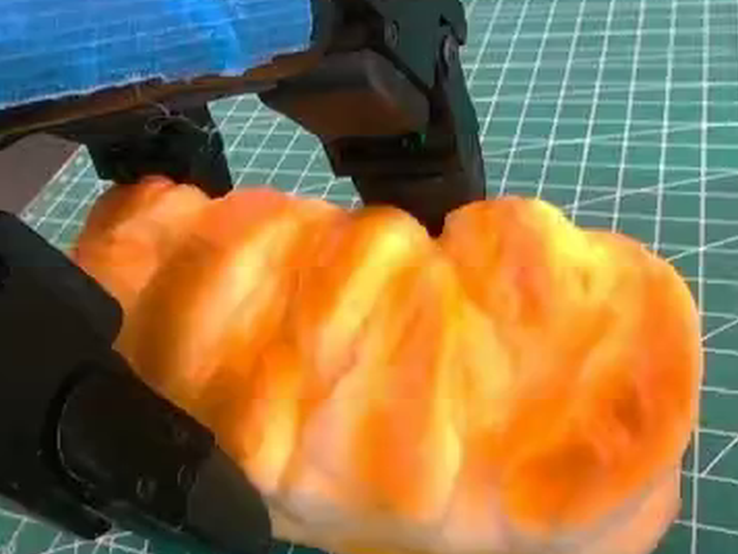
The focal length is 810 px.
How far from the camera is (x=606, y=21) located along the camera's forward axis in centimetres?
26.3

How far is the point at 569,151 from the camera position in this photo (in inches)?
8.65

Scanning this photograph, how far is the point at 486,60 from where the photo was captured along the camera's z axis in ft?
0.853

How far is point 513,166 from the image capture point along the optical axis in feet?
0.722

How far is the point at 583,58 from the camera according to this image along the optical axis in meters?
0.250

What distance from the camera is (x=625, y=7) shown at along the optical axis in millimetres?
268

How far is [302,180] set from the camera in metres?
0.238
